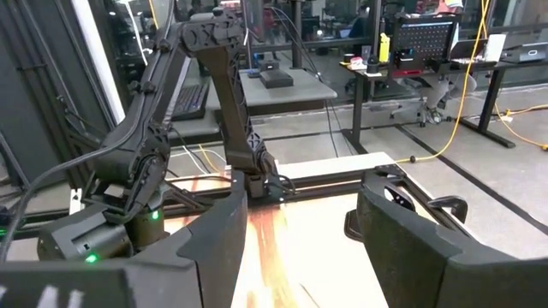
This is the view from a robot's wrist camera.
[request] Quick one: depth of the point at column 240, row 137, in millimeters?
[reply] 558 millimeters
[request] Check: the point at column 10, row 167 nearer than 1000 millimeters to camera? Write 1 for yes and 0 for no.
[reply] 0
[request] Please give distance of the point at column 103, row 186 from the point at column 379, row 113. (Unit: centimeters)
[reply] 346.2 centimeters
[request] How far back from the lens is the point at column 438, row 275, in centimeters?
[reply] 6.1 centimeters
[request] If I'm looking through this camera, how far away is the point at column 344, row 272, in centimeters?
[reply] 48.3 centimeters
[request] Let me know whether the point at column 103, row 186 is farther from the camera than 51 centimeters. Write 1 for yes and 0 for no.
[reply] 0
